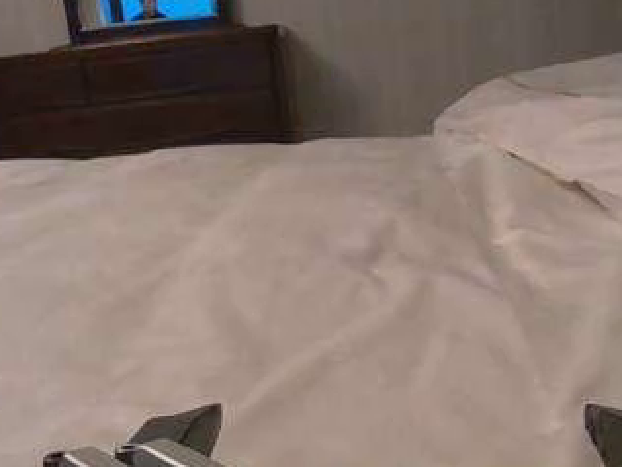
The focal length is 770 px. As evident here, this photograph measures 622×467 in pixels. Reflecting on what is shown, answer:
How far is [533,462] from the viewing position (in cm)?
31.2

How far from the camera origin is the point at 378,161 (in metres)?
1.085

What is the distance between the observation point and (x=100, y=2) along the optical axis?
336.8cm

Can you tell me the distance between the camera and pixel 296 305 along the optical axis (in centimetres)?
54.2

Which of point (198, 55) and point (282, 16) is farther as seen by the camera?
point (282, 16)

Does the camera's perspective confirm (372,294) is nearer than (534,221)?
Yes

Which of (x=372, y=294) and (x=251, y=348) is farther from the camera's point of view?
(x=372, y=294)

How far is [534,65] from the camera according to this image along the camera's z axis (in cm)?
334.7

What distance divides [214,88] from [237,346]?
256.5 cm

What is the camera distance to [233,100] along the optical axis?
2.967 meters

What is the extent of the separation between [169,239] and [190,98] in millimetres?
2292

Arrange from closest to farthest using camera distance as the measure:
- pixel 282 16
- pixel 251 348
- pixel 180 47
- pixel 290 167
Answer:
pixel 251 348 → pixel 290 167 → pixel 180 47 → pixel 282 16

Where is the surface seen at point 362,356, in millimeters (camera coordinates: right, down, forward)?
(32, 75, 461)

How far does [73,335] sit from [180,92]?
8.277 feet

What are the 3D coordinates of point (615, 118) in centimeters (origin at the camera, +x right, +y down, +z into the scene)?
(30.5, -11.6, 74.7)

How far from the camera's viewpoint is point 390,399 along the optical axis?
0.409 metres

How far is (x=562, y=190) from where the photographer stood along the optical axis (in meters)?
0.797

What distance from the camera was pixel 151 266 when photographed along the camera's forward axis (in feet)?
2.213

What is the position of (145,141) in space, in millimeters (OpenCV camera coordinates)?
(-634, -354, 3018)

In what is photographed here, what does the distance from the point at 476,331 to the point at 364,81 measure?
120.32 inches

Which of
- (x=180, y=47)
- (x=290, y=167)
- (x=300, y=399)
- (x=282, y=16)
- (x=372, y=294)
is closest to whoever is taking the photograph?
(x=300, y=399)

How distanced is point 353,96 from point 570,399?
10.388ft

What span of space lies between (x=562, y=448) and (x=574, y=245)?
0.346 meters
